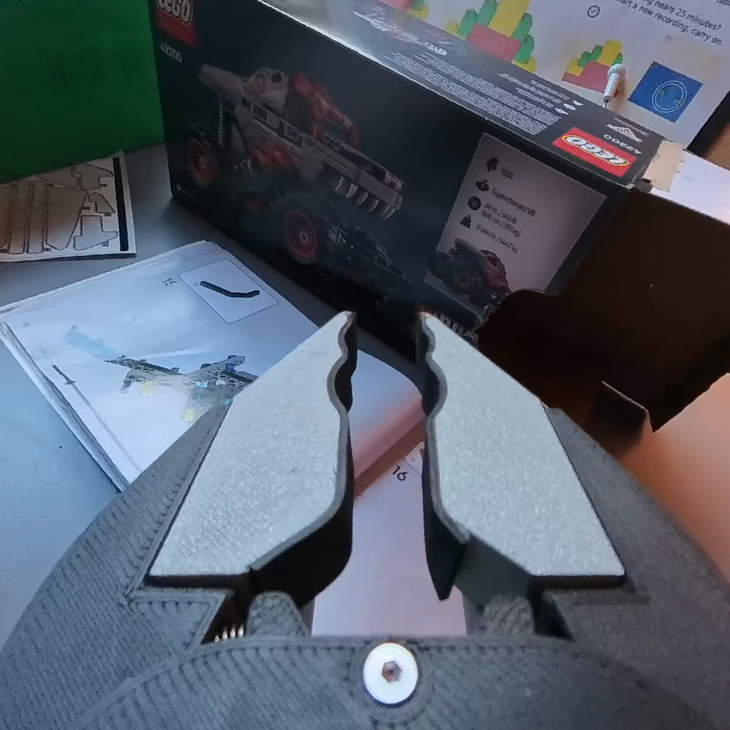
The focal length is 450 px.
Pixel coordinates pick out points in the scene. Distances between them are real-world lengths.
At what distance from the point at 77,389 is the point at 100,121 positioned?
0.219 metres

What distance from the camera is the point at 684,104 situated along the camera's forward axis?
256 millimetres

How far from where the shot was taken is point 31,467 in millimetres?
199

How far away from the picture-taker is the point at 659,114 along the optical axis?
0.860 ft

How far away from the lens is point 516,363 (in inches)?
10.92

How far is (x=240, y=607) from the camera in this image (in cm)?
6.4

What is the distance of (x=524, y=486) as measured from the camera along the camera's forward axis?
0.249 ft

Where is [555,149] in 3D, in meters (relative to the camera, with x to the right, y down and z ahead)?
(0.075, -0.083, 0.170)

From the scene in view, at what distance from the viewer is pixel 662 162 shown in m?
0.185

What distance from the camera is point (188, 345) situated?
24.7 centimetres

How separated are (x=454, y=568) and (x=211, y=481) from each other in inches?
1.69

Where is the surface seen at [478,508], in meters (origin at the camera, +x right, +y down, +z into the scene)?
(0.019, 0.023, 0.072)

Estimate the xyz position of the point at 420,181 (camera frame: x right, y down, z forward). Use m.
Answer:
(0.027, -0.085, 0.209)

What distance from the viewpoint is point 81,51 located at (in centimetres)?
28.7

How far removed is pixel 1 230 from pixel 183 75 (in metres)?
0.141
